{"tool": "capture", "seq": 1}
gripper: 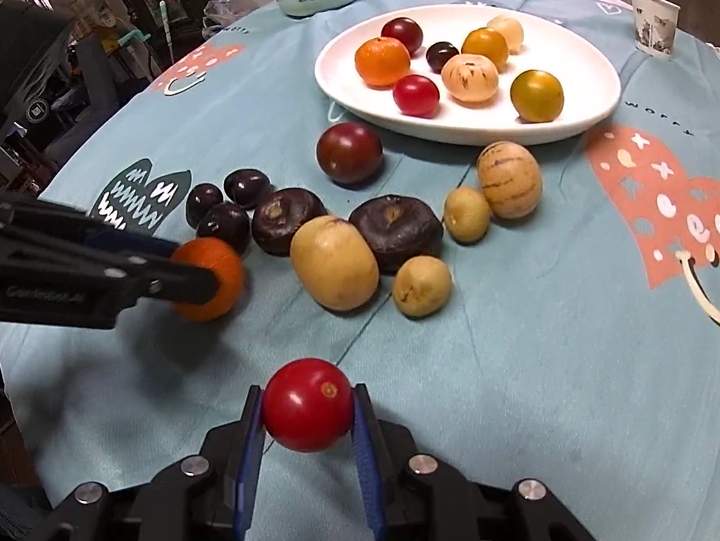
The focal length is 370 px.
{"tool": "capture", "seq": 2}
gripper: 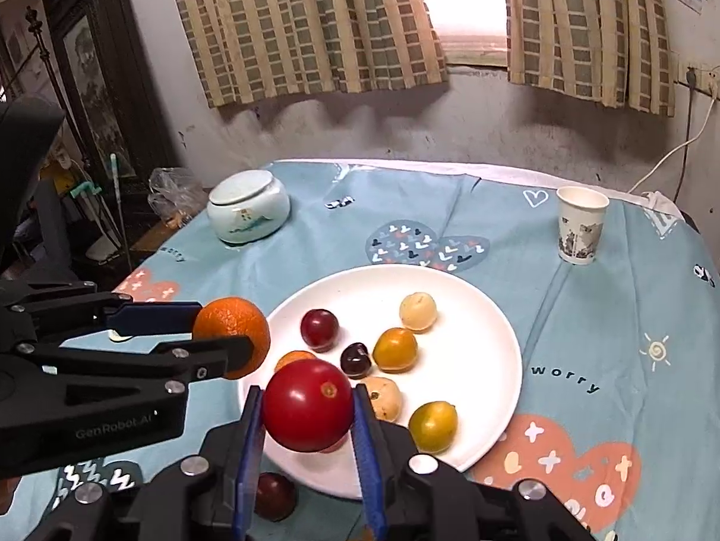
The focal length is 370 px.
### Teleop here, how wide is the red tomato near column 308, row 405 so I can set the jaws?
Approximately 28 millimetres

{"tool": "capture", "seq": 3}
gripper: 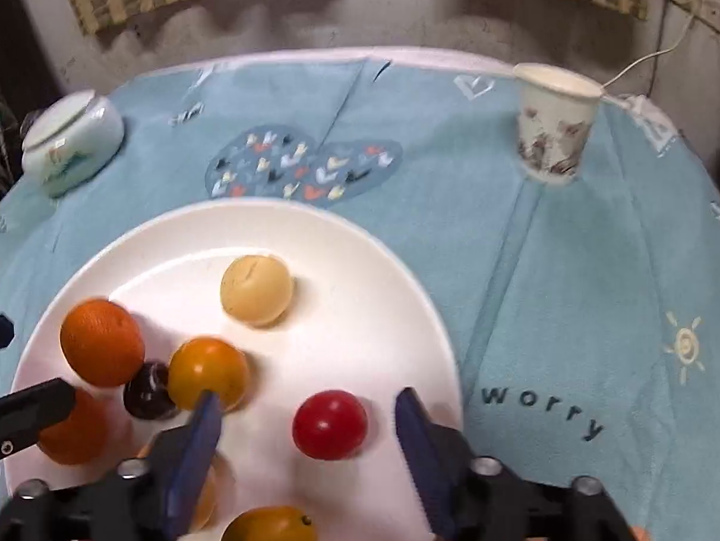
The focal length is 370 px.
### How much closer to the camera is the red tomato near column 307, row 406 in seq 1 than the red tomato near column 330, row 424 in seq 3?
33 millimetres

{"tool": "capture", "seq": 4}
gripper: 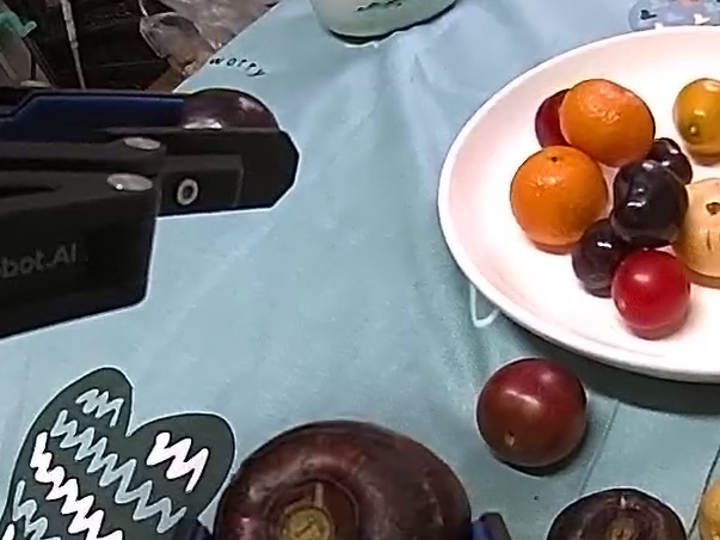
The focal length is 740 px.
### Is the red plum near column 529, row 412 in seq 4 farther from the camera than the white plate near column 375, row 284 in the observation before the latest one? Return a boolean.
True

